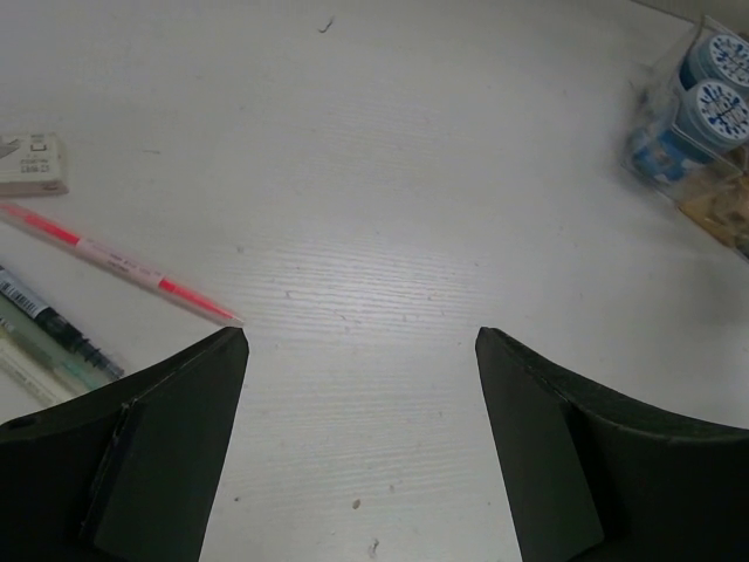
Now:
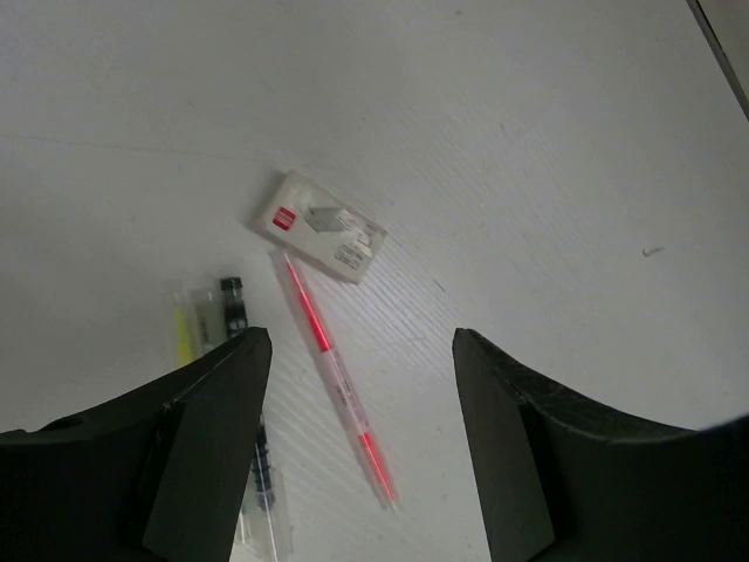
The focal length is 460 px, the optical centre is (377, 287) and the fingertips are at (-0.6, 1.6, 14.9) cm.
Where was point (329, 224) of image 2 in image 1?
out of view
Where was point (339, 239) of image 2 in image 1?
[16, 158]
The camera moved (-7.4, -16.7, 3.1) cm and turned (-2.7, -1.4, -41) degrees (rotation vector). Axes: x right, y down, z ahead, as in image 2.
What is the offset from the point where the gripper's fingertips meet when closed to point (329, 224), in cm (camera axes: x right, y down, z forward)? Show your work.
Same point in image 1: out of view, so can't triangulate
Estimated depth ~ 21.0 cm
Right of the camera = (x - centre x) * depth / focal length = (329 - 377) * 21.0 / 460 = -2.2 cm
Down from the camera = (y - centre y) * depth / focal length = (224 - 287) * 21.0 / 460 = -2.9 cm
Offset = (right, down, depth) - fingertips = (-2.2, -2.9, 21.0) - (-0.6, 1.6, 14.9) = (-1.6, -4.5, 6.1) cm
Between the fingers? no
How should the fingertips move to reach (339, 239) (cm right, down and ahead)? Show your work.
Same point in image 1: (16, 158)
Lens distortion: small
With the camera's turn undone = (16, 158) rotated by (2.7, 1.4, 41) degrees = (205, -67)
Disparity in y = -67 - 239 = -306 px
Pixels from centre = -67 - 287 = -354 px
Depth = (focal length * move down - pixels from centre * move ahead) / disparity = (460 * (-16.7) - (-354) * 3.1) / (-306) = (-7682 - (-1097.4)) / (-306) = -6584.6 / (-306) = 21.5 cm
Right of the camera = (x - centre x) * depth / focal length = (339 - 377) * 21.5 / 460 = -1.8 cm
Down from the camera = (y - centre y) * depth / focal length = (239 - 287) * 21.5 / 460 = -2.2 cm
Offset = (right, down, depth) - fingertips = (-1.8, -2.2, 21.5) - (-0.6, 1.6, 14.9) = (-1.2, -3.8, 6.6) cm
Between the fingers? no
